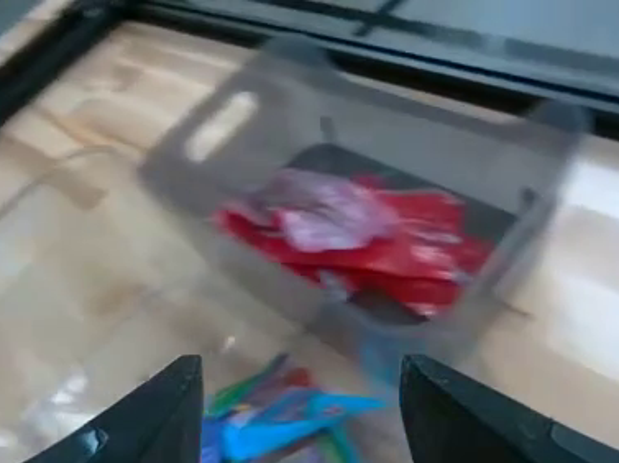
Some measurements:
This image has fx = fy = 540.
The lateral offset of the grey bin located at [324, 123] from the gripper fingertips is 3 centimeters to the right.
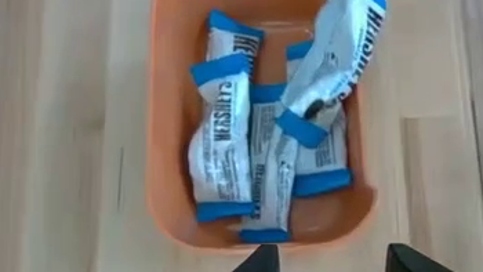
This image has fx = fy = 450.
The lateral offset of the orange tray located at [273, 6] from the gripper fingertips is 3 centimeters to the left.
